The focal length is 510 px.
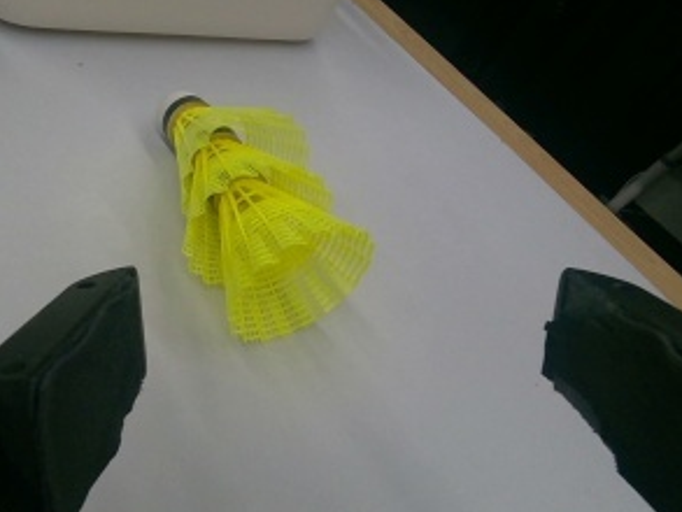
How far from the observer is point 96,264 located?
19.5 centimetres

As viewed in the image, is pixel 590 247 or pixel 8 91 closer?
pixel 8 91

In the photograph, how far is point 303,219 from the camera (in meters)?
0.19

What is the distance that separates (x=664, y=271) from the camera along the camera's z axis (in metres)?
0.45

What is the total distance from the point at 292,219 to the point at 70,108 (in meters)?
0.14

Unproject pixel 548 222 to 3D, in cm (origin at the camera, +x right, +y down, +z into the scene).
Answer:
(14.7, -2.4, 37.4)

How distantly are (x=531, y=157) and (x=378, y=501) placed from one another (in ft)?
1.22

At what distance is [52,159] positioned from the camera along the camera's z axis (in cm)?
21.7

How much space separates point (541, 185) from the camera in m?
0.41

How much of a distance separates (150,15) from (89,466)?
0.29m

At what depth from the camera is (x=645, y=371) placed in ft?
0.25

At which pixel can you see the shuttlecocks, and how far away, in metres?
[259, 231], 0.183 metres

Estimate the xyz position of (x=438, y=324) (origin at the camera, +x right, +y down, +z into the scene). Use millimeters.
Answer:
(49, 35, 260)

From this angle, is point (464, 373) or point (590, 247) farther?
point (590, 247)

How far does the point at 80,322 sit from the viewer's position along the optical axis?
0.237ft

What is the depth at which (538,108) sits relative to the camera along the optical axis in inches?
65.34

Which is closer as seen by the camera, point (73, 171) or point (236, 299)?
point (236, 299)

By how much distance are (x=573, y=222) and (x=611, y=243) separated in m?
0.07
